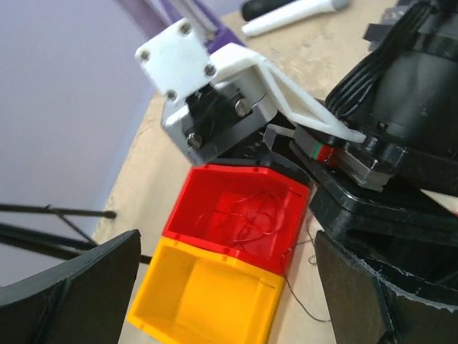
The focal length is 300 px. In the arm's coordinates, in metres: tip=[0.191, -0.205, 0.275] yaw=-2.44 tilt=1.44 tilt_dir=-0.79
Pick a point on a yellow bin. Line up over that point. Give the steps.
Yellow bin: at (206, 303)
Going straight down, the gripper lands at: (353, 318)
Gap right in the picture: about -0.203 m
Gap up in the picture: about 0.038 m
Picture right, in the arm's axes = (cos(yaw), sin(yaw)) = (cos(-2.44), sin(-2.44)) = (-0.764, -0.645)
Picture up, in the arm's axes = (-sin(yaw), cos(yaw)) = (0.645, -0.764)
Move = gap right * picture right + gap up * picture up = -0.203 * (-0.764, -0.645) + 0.038 * (0.645, -0.764) = (0.180, 0.102) m
New position = tip + move = (0.191, -0.205) + (0.180, 0.102) = (0.371, -0.103) m
Length of the move = sqrt(0.180^2 + 0.102^2) = 0.207 m
Already lined up (within 0.02 m)? 0.207 >= 0.02, so no
